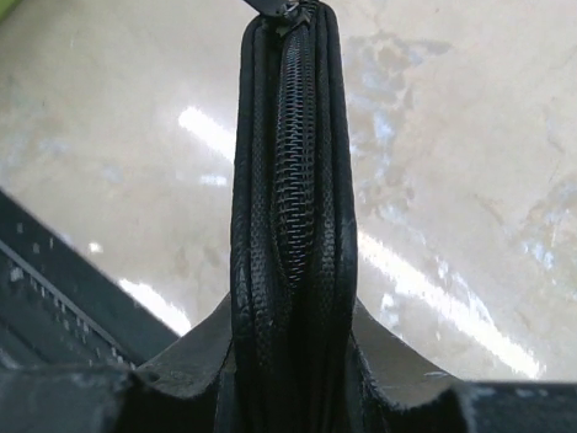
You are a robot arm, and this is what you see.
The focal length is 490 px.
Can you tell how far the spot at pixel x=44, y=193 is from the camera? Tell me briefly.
Estimated at 43.0 cm.
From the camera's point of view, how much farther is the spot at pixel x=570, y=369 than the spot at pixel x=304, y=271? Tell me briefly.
It's 27.1 cm deeper.
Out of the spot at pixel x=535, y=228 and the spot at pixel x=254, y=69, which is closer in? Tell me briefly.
That would be the spot at pixel x=254, y=69.
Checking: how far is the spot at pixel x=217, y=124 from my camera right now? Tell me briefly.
The depth is 42.9 cm.
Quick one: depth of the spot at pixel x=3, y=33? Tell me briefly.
I'd estimate 46.8 cm.
